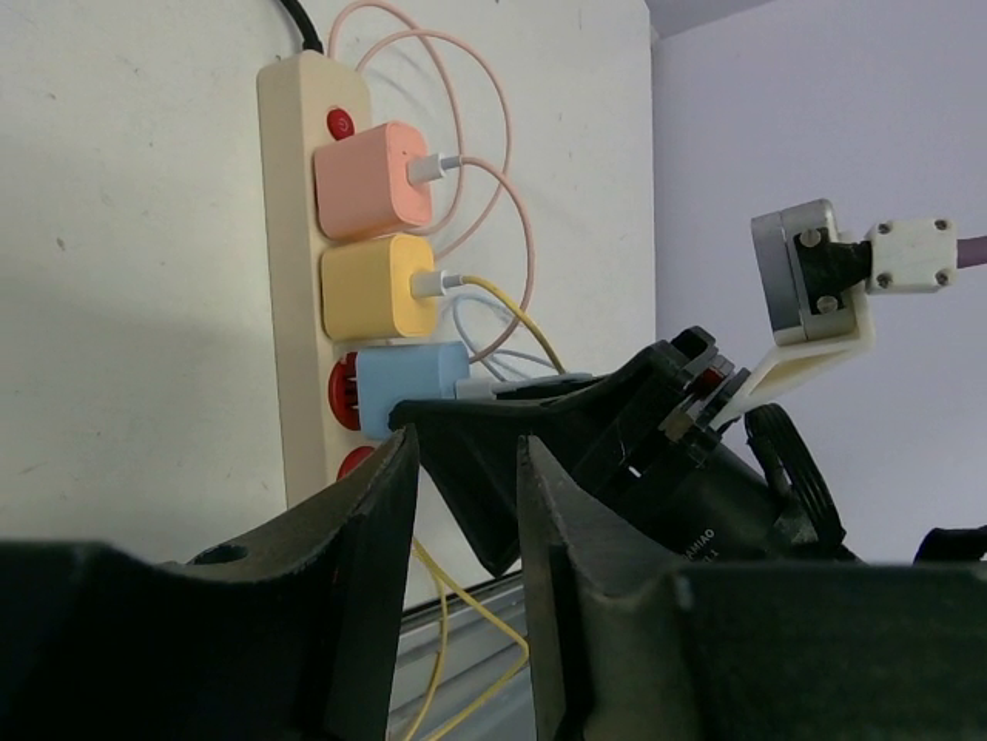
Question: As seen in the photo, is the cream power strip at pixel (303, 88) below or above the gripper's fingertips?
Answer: above

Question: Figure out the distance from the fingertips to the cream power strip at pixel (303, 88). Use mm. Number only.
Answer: 202

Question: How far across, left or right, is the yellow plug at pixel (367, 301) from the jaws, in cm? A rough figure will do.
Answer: left 5

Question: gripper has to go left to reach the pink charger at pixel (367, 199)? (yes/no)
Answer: yes

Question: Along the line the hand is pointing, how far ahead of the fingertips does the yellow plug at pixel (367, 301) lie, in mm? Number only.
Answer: 101

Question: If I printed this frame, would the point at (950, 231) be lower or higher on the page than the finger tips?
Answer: higher

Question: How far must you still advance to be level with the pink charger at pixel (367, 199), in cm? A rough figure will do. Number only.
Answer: 13

